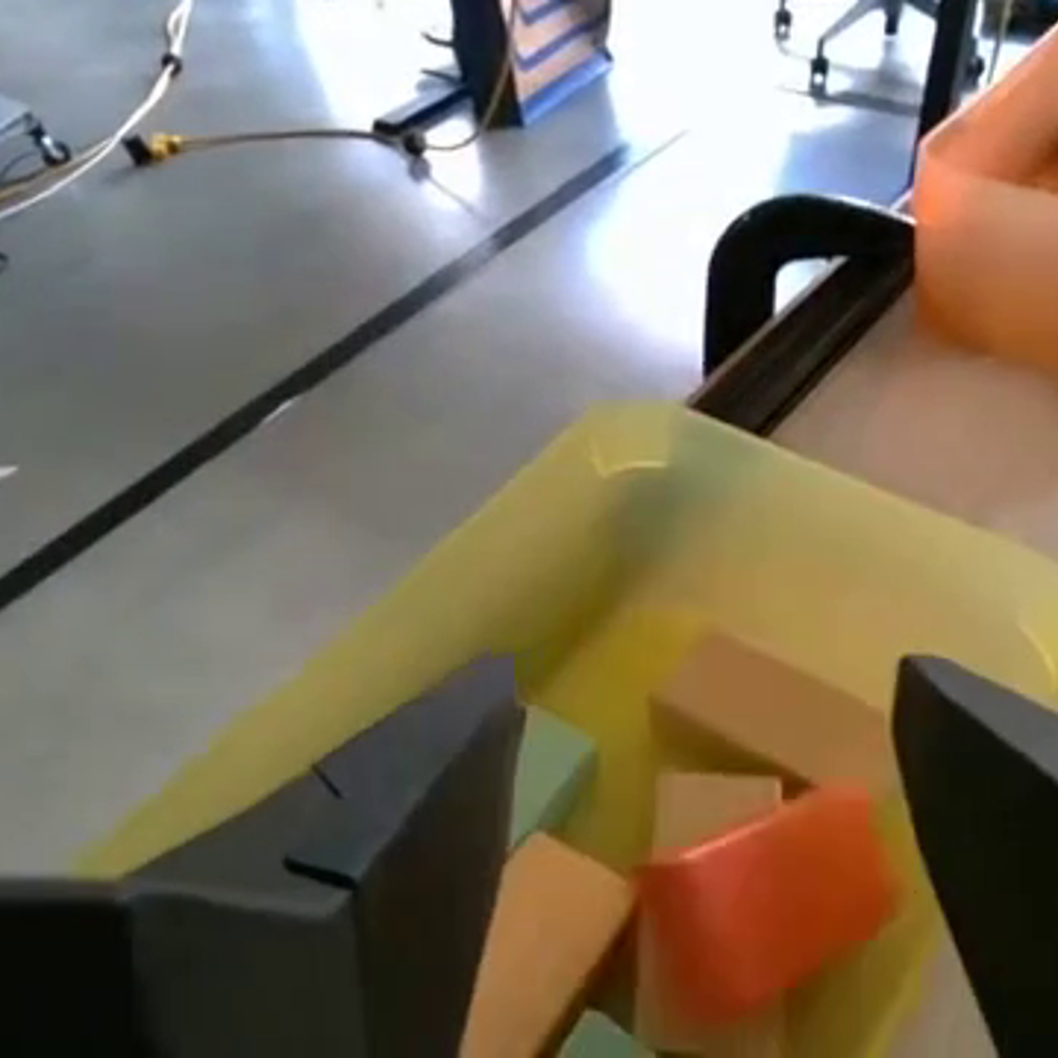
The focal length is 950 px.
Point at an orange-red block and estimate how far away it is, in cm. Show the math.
Pixel: (765, 900)
Opposite edges: (663, 955), (883, 856)
Span in pixels = sqrt((883 - 663)**2 + (955 - 856)**2) = 241 px
Physical span ~ 5.0 cm
Distance from the camera = focal length * physical span / span in pixels = 950 * 5.0 / 241 = 19.7 cm
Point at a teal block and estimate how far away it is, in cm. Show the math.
Pixel: (556, 747)
Opposite edges: (543, 829), (563, 722)
Span in pixels = sqrt((563 - 543)**2 + (829 - 722)**2) = 109 px
Physical span ~ 2.7 cm
Distance from the camera = focal length * physical span / span in pixels = 950 * 2.7 / 109 = 23.5 cm
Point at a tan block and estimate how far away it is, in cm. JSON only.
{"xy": [706, 803], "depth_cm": 21.7}
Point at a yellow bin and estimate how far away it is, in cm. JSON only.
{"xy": [665, 530], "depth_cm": 26.1}
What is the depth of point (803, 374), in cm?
34.0
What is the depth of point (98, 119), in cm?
270.0
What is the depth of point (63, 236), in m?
2.307
